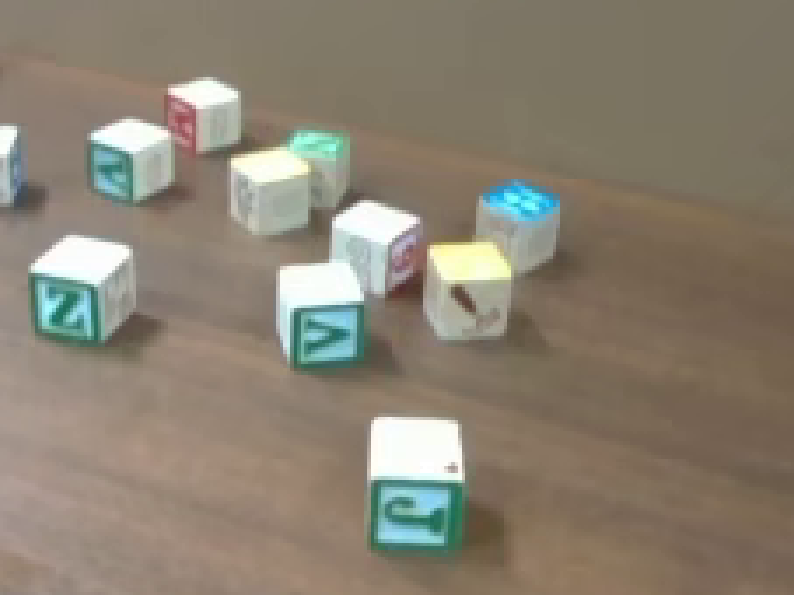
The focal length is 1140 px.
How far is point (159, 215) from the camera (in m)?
0.554
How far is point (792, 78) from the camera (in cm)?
59.3
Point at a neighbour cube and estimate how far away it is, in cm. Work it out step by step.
Location: (320, 295)
Edges: (321, 264), (321, 365)
Size in the image = 365 - 264 = 101 px
Actual size ≈ 4.0 cm
Depth = focal length * actual size / size in the image = 1140 * 4.0 / 101 = 45.1 cm
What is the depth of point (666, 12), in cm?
60.1
